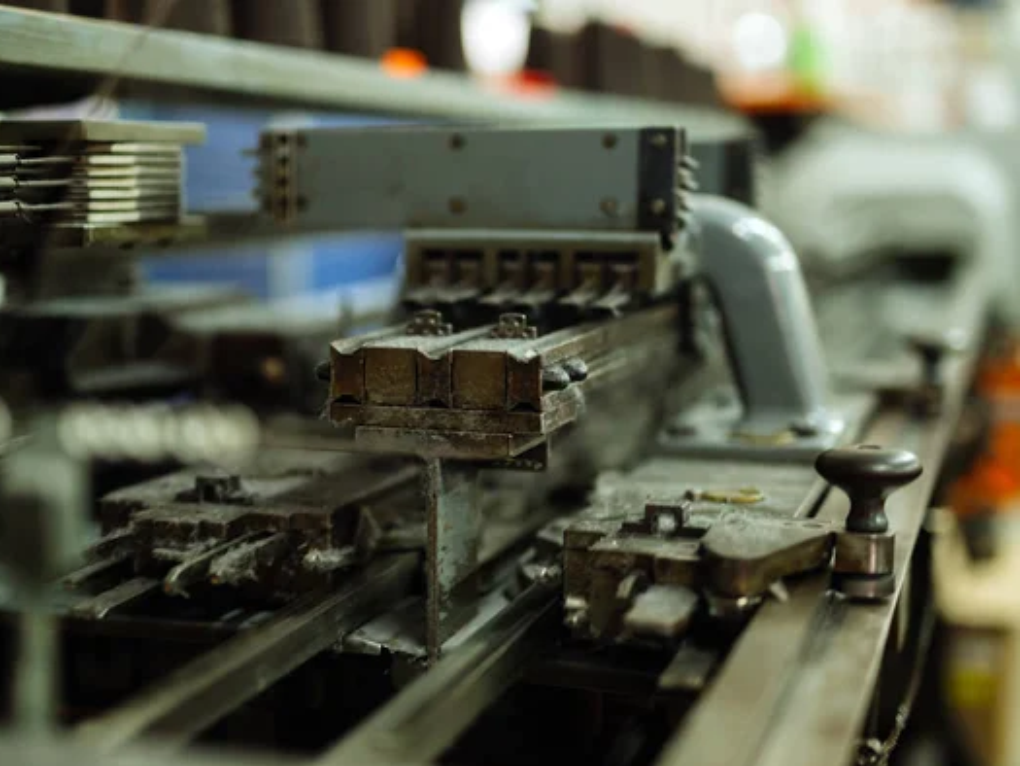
What's the end-to-end length of the metal lever at <867, 514>?
Answer: That's around 6.0 centimeters.
Need depth of the metal lever at <867, 514> from the camera.
Answer: Roughly 82.5 centimeters.
